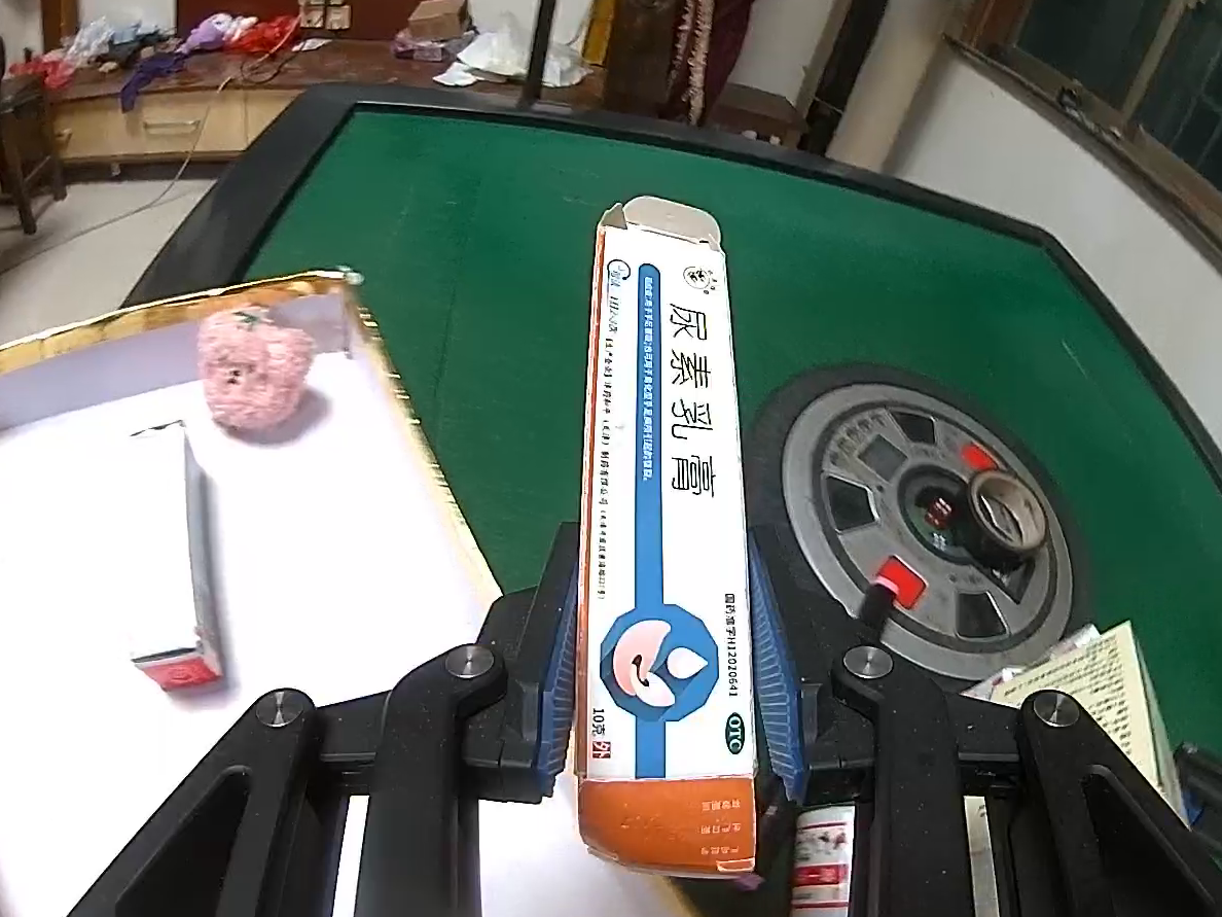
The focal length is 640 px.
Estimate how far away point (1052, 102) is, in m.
1.392
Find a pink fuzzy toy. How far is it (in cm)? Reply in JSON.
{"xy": [254, 373], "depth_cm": 22.2}
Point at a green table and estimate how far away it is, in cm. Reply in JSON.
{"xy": [486, 257], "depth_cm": 37.8}
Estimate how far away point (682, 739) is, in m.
0.090
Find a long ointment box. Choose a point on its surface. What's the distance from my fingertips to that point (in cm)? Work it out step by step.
Where the fingertips would meet: at (660, 560), depth ≈ 13.1 cm
Long ointment box: at (666, 504), depth ≈ 11.1 cm
Ahead = object depth − fingertip depth = 11.1 − 13.1 = -2.0 cm
Right of the fingertips ≈ 0.1 cm
Down from the fingertips ≈ -1.5 cm
Straight-line distance = √(ahead² + right² + down²) = √((-2.0)² + 0.1² + (-1.5)²) = 2.5 cm
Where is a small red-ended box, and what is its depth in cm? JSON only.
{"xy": [187, 545], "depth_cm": 16.5}
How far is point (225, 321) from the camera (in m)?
0.225
